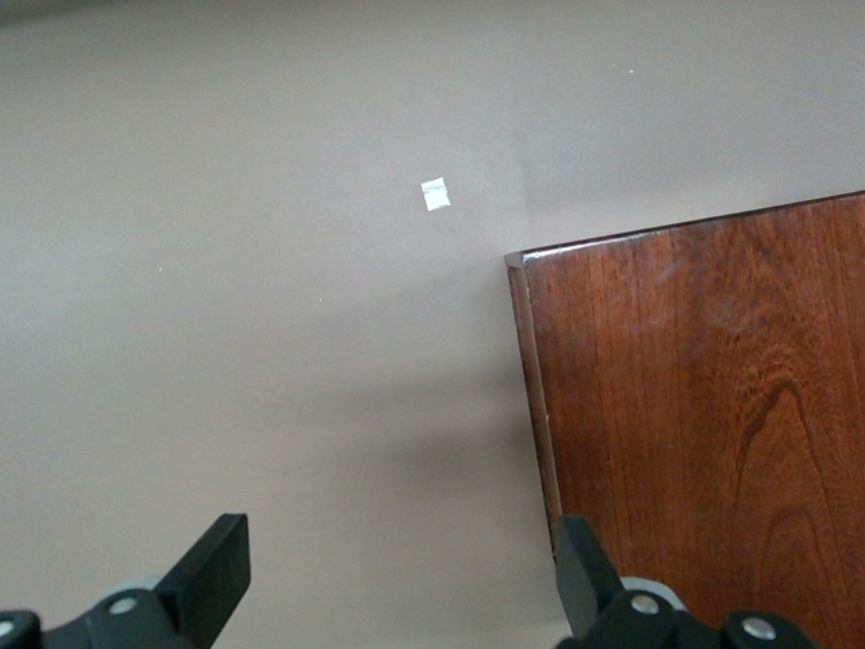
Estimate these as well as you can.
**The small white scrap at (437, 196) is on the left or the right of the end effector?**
Right for the small white scrap at (437, 196).

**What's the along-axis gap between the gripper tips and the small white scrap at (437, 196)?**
Roughly 39.2 cm ahead of the tips.

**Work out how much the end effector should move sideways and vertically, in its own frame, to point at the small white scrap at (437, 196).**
Go 1.0 cm right and 16.6 cm up.

